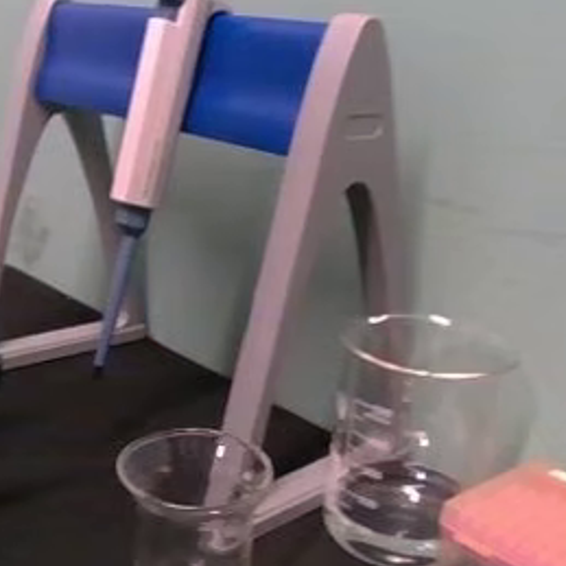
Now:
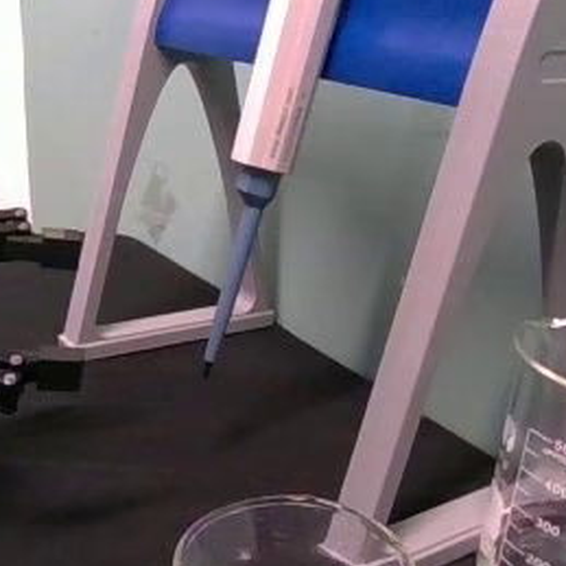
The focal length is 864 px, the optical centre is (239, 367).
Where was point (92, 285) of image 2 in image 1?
out of view
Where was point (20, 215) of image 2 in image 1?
out of view
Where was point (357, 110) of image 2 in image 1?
[209, 151]
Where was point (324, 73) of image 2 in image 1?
[183, 128]
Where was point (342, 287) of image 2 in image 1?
[203, 301]
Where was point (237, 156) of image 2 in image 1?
[115, 195]
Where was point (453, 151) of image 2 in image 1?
[286, 190]
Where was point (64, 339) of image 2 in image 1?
out of view
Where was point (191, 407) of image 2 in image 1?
[80, 409]
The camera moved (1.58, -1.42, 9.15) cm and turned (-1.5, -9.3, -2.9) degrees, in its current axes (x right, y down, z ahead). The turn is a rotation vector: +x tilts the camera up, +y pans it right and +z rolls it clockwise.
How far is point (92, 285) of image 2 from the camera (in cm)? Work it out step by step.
Match in image 1: out of view, so can't triangulate
Depth ≈ 55.5 cm
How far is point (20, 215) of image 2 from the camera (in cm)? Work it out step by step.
Match in image 1: out of view, so can't triangulate
Depth ≈ 39.6 cm
